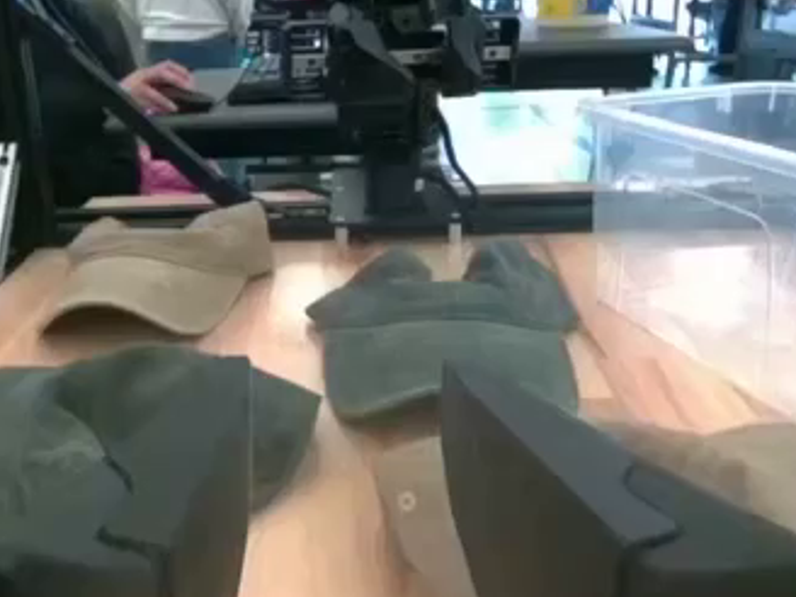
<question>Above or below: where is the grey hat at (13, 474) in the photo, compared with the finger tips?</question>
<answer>below</answer>
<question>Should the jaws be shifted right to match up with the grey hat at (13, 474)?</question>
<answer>no</answer>
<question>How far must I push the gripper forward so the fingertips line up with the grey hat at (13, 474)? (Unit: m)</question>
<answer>0.210</answer>
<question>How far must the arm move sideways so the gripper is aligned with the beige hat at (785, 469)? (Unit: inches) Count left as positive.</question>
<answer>-7.7</answer>
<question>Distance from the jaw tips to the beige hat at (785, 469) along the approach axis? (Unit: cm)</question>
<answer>17.5</answer>
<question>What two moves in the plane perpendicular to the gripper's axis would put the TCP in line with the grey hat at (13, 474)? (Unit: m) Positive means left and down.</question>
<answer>0.136, 0.168</answer>
